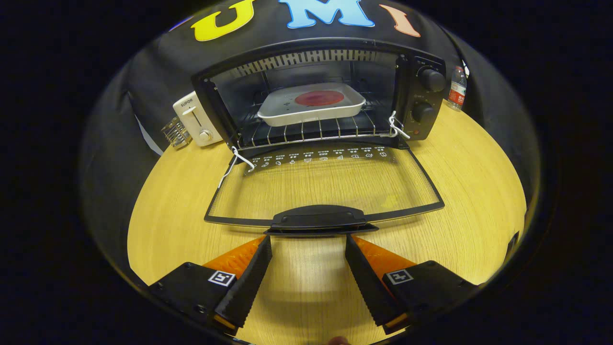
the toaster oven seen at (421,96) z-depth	138 mm.
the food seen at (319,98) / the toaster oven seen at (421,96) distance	158 mm.
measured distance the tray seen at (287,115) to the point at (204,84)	127 mm.
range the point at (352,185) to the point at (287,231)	101 mm.
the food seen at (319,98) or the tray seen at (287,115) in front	The tray.
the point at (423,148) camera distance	209 mm.
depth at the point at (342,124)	200 mm.
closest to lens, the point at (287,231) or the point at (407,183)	The point at (287,231).
